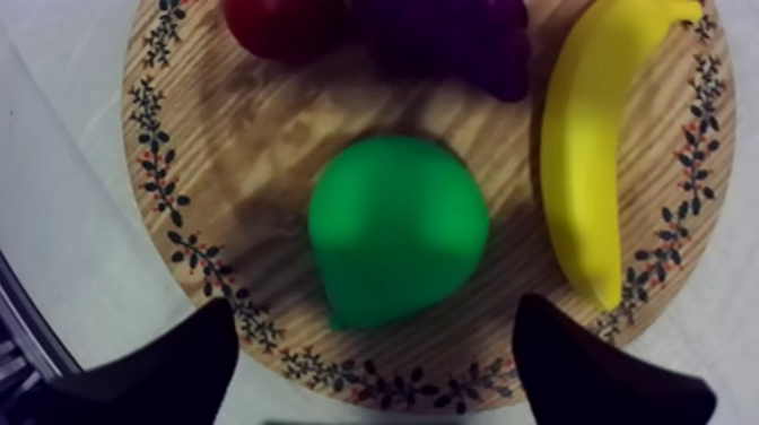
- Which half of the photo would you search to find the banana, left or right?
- right
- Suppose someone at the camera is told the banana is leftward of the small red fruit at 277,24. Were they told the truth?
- no
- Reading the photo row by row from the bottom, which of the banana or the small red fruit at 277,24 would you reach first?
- the banana
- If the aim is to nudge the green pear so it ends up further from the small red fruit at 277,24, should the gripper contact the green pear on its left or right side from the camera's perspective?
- left
